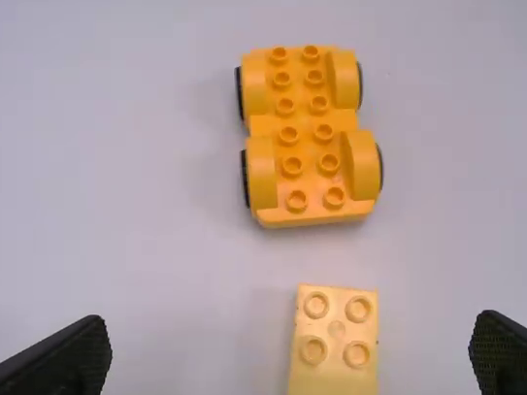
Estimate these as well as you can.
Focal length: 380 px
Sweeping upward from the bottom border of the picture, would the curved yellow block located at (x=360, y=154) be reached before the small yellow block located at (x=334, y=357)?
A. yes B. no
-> B
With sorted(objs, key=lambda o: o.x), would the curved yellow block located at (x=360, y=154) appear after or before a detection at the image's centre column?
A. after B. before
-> A
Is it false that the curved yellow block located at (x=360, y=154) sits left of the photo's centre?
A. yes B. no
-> A
